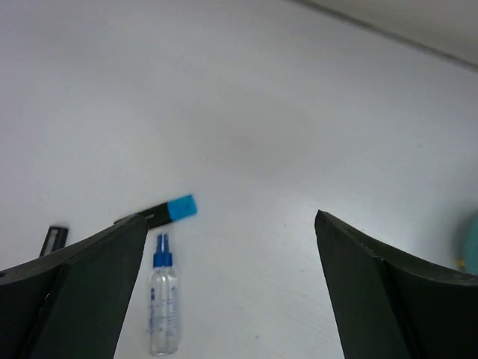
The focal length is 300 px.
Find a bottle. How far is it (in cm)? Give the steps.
Location: (163, 306)
Edge pixels: (150, 294), (176, 294)
Apparent size = 176 - 150 = 26 px
Physical size ≈ 3.0 cm
Depth = focal length · physical size / apparent size = 300 · 3.0 / 26 = 34.6 cm
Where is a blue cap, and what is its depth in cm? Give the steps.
Location: (163, 257)
Edge pixels: (162, 233), (162, 266)
Apparent size = 266 - 233 = 33 px
Physical size ≈ 3.8 cm
Depth = focal length · physical size / apparent size = 300 · 3.8 / 33 = 34.5 cm
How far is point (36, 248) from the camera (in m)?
0.37
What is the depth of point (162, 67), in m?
0.44
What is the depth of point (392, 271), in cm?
7.6
